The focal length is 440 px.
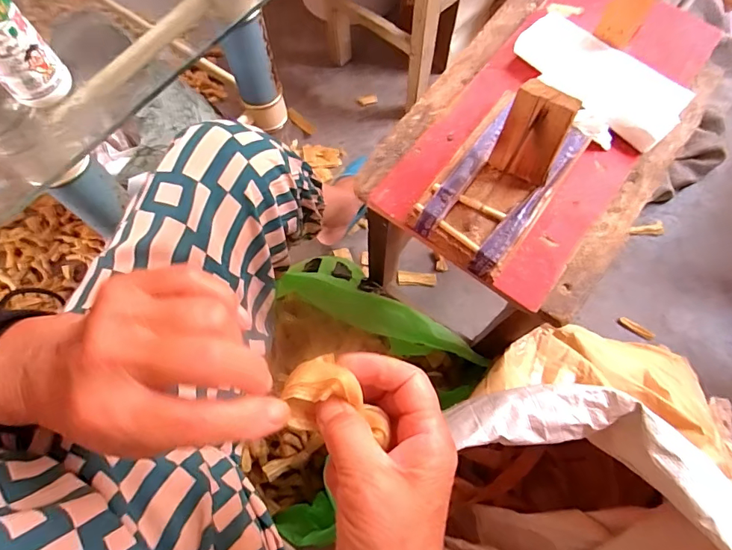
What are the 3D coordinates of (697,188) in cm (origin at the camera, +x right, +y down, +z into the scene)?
(66.5, -17.3, 87.4)

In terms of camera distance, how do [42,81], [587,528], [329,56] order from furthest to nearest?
[329,56], [587,528], [42,81]

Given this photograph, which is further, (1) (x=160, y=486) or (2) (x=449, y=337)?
(2) (x=449, y=337)

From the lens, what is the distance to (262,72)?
28.07 inches

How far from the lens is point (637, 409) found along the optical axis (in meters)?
0.35

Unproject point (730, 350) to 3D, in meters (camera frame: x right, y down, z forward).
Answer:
(0.636, 0.132, 0.758)

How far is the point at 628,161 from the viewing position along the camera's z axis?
0.40 metres

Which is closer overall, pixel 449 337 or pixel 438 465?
pixel 438 465

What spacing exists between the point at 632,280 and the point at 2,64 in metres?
0.93

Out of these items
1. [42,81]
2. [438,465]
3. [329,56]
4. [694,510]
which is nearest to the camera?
[438,465]

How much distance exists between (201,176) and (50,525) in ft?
0.87

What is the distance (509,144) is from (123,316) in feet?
0.96

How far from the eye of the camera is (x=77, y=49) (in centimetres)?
65.6

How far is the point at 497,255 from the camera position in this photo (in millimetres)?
337

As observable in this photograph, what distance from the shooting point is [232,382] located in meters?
0.19

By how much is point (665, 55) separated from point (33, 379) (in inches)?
22.94

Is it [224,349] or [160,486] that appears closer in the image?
[224,349]

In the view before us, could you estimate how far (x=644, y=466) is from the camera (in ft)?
1.16

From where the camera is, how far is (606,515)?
496 millimetres

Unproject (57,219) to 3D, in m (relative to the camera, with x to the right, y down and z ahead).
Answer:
(-0.601, -0.108, 0.848)

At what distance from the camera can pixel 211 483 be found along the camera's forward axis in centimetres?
32.1

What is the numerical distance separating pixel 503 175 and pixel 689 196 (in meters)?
0.74

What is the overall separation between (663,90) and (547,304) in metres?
0.23
